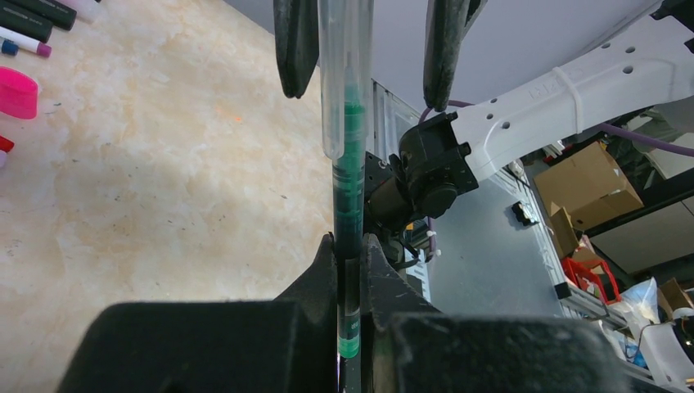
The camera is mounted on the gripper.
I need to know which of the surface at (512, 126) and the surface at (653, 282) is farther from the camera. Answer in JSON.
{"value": "surface at (653, 282)"}

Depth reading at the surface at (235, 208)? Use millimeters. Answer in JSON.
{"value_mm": 338}

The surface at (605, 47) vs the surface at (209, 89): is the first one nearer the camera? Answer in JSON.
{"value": true}

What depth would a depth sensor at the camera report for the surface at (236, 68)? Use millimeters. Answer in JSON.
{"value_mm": 442}

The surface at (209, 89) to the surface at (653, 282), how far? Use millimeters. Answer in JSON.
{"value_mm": 3117}

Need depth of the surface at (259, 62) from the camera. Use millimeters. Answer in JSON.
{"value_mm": 478}

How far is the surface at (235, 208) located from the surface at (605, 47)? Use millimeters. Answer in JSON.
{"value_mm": 374}

